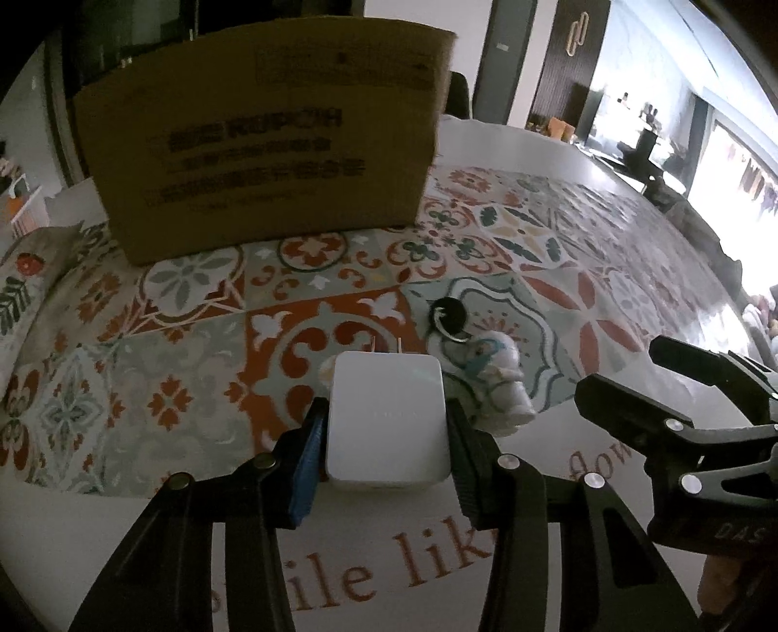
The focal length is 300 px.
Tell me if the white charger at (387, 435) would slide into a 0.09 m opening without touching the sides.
Yes.
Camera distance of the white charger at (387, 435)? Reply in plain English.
Along the camera's viewing axis, the white charger at (387, 435) is 0.101 m out.
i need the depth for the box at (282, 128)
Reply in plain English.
Looking through the camera, the box at (282, 128) is about 0.131 m away.
